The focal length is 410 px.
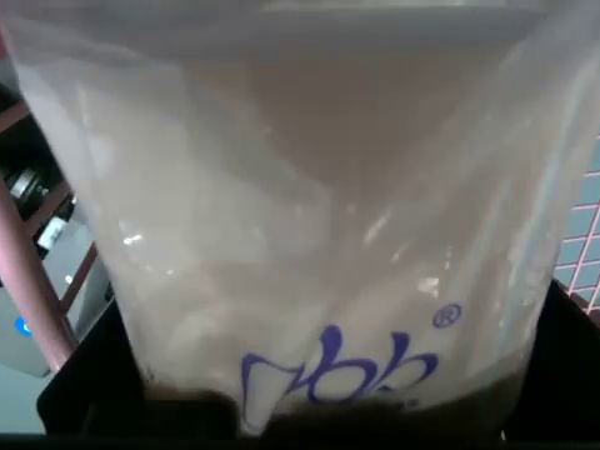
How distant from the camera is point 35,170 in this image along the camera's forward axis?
0.59 metres

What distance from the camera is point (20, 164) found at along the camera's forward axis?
22.64 inches

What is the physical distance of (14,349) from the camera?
695mm

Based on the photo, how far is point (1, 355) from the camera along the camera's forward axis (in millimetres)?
699

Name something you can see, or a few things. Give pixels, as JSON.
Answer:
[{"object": "white pack", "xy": [324, 214]}]
